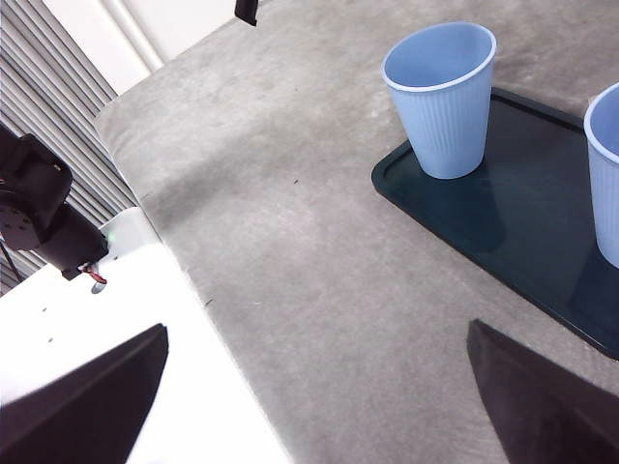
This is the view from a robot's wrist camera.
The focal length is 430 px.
i need the depth for the white ledge at (117, 320)
I need it in metres. Roughly is fine. 0.43 meters
Relative to the point at (291, 322), how far back does the point at (162, 263) sit in metres? Roughly is fine. 0.10 meters
quick check: the point at (476, 272) or the point at (543, 28) closer to cam? the point at (476, 272)
Say the depth of the point at (421, 368). I need it in metres. Roughly is fine. 0.30 meters
